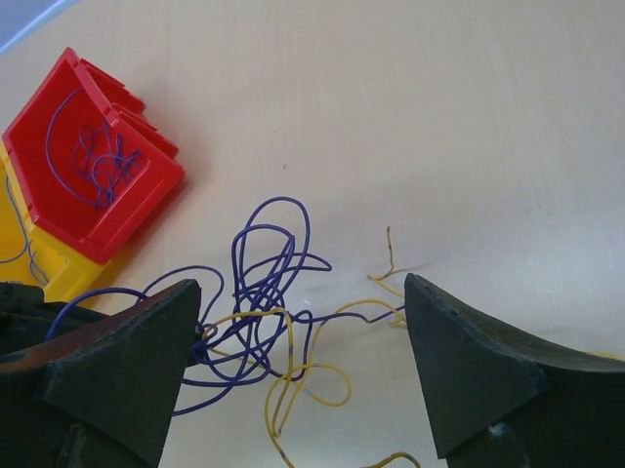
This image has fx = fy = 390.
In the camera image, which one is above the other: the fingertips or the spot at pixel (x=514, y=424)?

the fingertips

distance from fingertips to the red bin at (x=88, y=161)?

40.6 centimeters

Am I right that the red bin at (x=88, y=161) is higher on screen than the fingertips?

yes

